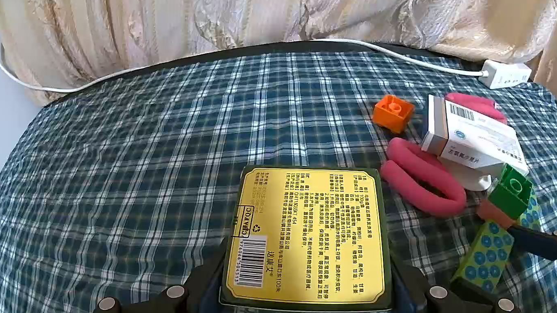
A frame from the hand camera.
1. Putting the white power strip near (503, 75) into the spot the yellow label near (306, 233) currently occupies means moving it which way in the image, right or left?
left
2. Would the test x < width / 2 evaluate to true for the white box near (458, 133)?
no
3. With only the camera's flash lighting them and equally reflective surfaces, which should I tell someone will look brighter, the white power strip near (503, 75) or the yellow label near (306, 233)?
the yellow label
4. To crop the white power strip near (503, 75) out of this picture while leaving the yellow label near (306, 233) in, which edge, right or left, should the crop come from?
right
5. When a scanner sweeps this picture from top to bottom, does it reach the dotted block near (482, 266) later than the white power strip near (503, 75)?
yes
